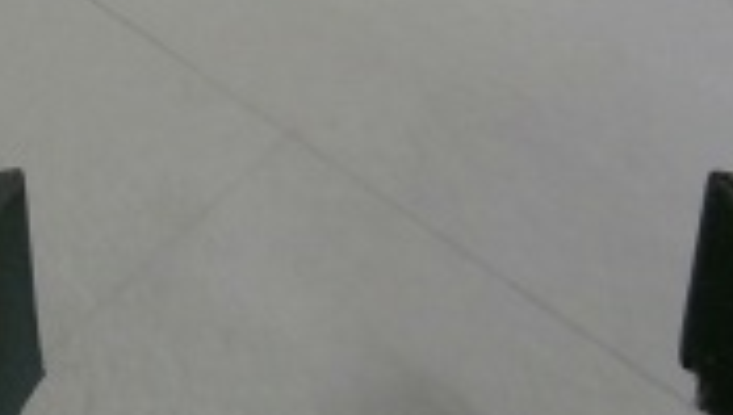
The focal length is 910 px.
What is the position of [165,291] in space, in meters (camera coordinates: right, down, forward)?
(-0.035, 0.014, 0.155)

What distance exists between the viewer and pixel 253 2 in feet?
0.640

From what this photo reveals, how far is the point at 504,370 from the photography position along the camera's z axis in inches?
5.87

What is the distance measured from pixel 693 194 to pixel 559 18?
0.157 feet

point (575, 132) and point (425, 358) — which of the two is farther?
point (575, 132)

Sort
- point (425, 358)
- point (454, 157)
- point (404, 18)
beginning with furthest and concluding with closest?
1. point (404, 18)
2. point (454, 157)
3. point (425, 358)

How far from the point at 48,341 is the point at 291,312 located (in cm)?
4.1

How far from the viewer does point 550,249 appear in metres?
0.162

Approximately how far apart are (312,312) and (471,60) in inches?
2.56

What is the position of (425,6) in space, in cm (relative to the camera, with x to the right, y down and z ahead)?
(1.2, -4.3, 19.5)

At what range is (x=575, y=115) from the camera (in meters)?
0.179

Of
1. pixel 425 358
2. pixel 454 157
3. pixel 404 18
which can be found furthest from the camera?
pixel 404 18

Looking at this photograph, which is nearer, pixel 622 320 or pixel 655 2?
pixel 622 320

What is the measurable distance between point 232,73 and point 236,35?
0.035 feet

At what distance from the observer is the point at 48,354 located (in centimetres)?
14.8

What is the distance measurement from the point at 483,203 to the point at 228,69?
0.059 meters

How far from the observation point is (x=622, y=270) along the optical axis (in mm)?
160

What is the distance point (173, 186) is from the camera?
167mm

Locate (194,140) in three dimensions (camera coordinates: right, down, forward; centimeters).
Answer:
(-3.3, -1.3, 17.3)

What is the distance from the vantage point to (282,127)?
17.5 cm

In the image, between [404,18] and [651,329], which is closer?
[651,329]

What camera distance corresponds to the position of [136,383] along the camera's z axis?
0.145 metres
